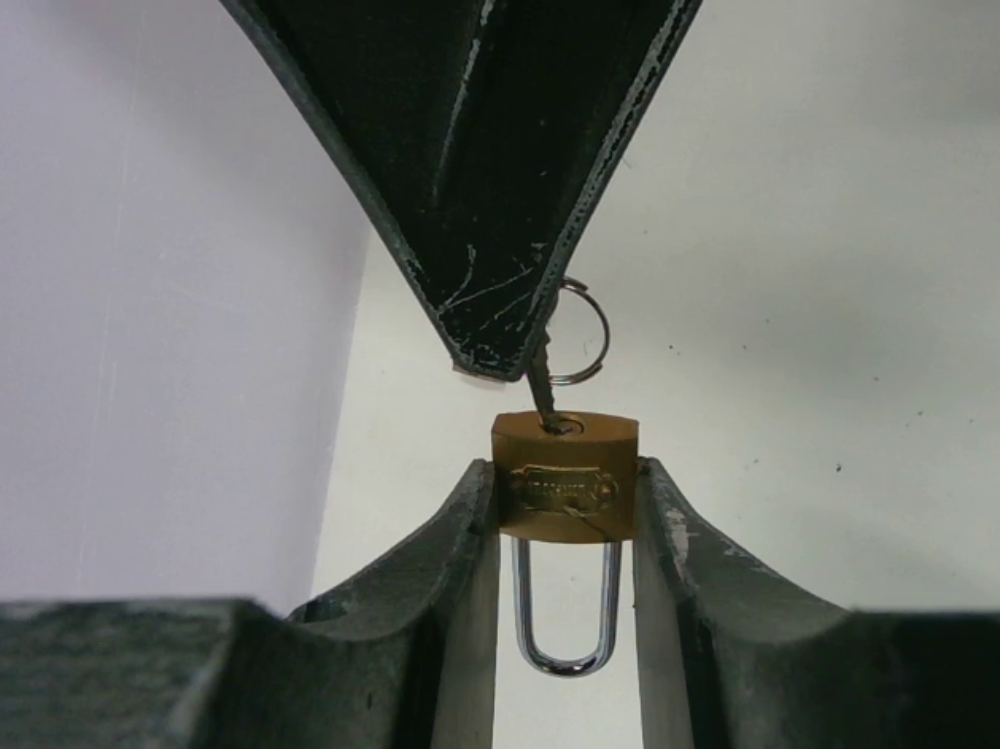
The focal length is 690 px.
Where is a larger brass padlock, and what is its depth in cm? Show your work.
Pixel: (562, 473)
Edge pixels: (565, 412), (565, 543)
Apparent span = 543 - 412 = 131 px
True span: about 2.7 cm
Depth = focal length * true span / apparent span = 690 * 2.7 / 131 = 14.2 cm
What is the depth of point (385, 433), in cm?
72.5
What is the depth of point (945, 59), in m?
0.329
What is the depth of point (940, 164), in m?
0.328
